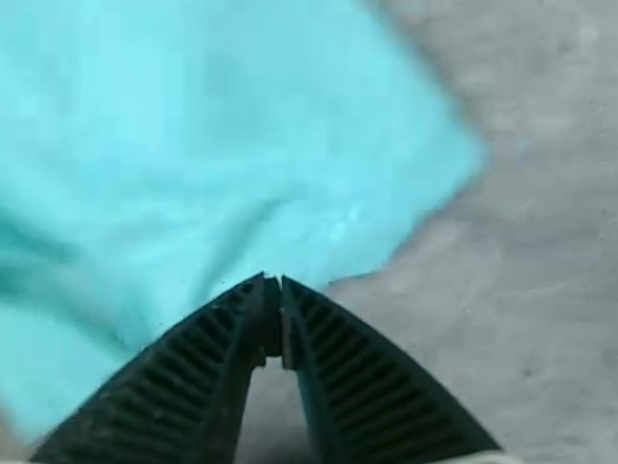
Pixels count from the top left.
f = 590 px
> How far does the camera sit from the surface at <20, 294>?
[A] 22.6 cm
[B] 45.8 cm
A
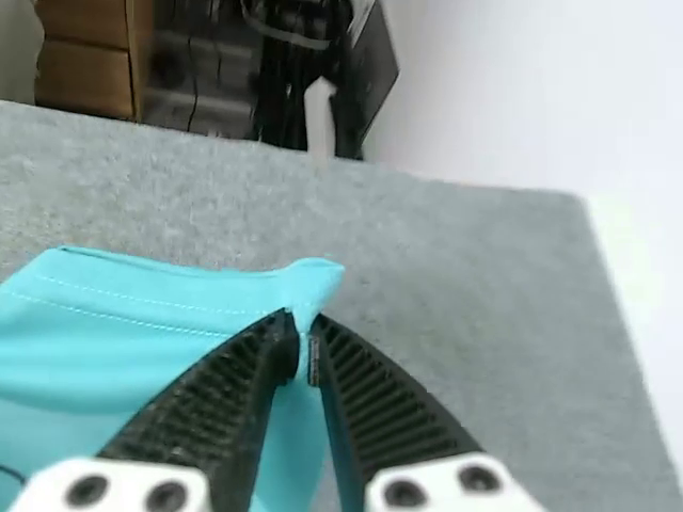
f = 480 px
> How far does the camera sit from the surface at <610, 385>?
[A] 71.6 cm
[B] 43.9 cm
B
